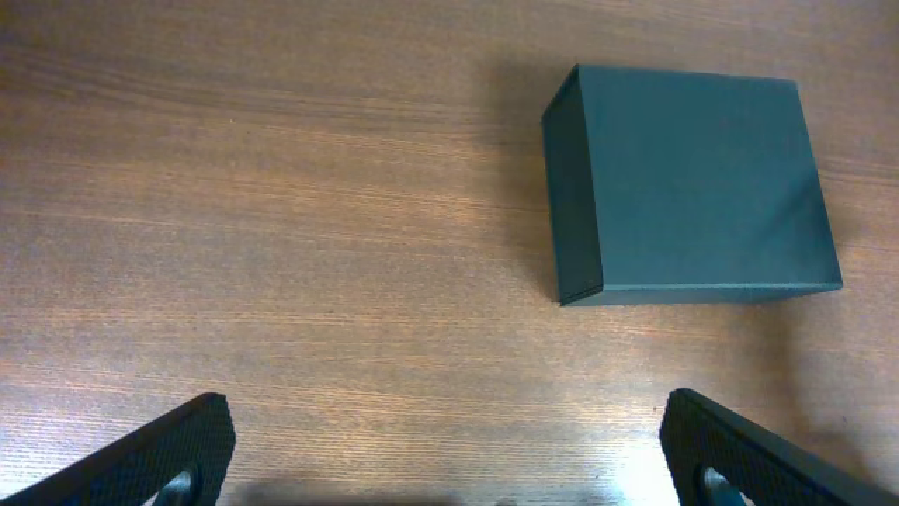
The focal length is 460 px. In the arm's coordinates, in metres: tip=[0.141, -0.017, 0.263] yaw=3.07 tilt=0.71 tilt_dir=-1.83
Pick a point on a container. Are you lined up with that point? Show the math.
Container: pixel (696, 184)
Spot straight below the gripper: (393, 379)
Gap right in the image ≈ 0.221 m
Gap up in the image ≈ 0.146 m
Image right, in the arm's axes = (cos(yaw), sin(yaw)) = (cos(3.07), sin(3.07)) = (-0.997, 0.072)
Image up, in the arm's axes = (-sin(yaw), cos(yaw)) = (-0.072, -0.997)
Move = gap right × image right + gap up × image up = 0.221 × (-0.997, 0.072) + 0.146 × (-0.072, -0.997) = (-0.231, -0.130) m
Target = tip + move = (0.141, -0.017) + (-0.231, -0.130) = (-0.090, -0.147) m
Length of the move = √((-0.231)² + (-0.130)²) = 0.265 m
Lined up (within 0.02 m)? 0.265 ≥ 0.02, so no
